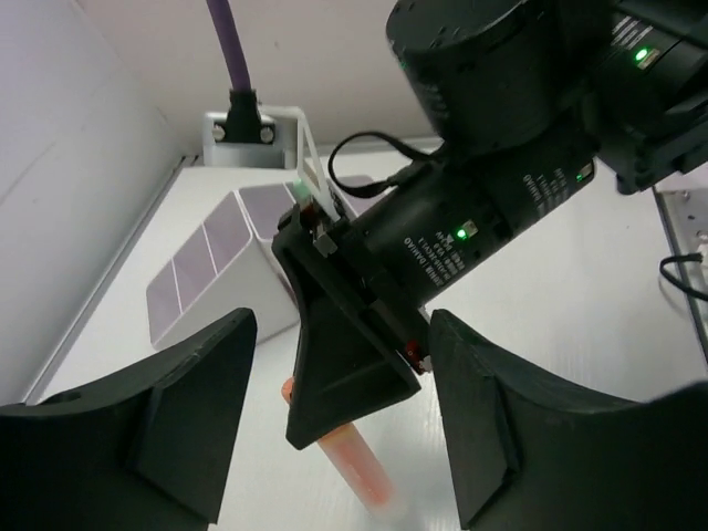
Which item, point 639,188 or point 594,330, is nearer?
point 639,188

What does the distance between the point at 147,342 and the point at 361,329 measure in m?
0.422

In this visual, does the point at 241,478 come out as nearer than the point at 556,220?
Yes

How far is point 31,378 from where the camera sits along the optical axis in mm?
563

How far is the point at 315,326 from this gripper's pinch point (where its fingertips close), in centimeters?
5.8

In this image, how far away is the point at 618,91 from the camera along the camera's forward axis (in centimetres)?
17.1

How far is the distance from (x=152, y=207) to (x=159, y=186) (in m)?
0.067

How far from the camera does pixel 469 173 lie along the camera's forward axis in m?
0.190

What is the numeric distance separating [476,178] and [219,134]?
11.0cm

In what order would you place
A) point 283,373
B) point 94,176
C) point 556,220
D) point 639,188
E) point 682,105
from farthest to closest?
point 94,176 > point 556,220 > point 283,373 > point 639,188 > point 682,105

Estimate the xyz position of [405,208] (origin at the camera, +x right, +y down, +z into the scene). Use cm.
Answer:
(2.2, -2.8, 19.5)

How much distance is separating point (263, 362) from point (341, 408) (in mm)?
262

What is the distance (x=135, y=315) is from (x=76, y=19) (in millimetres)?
451

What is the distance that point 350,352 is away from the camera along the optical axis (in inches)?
8.36

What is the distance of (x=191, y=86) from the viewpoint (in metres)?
0.716

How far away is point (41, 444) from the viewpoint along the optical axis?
0.170 ft

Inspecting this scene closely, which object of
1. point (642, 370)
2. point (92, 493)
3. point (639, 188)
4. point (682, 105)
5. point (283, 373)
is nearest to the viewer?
point (92, 493)

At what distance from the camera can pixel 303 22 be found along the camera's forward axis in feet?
1.961

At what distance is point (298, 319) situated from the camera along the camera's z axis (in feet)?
1.602

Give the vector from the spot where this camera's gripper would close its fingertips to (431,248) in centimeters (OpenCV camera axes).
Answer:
(3.9, -2.6, 4.3)

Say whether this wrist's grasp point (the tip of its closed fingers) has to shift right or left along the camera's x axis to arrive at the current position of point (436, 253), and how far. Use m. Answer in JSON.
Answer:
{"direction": "right", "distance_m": 0.041}

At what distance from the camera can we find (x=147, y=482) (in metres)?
0.077

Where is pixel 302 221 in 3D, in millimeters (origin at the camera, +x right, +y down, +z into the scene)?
(-23, -21, 183)

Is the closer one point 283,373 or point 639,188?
point 639,188

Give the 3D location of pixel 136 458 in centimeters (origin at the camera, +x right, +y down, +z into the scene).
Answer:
(-3.8, 3.2, 7.4)

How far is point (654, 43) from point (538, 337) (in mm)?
291

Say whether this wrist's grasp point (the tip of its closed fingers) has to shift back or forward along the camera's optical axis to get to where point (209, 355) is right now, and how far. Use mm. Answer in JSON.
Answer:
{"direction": "back", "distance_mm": 40}
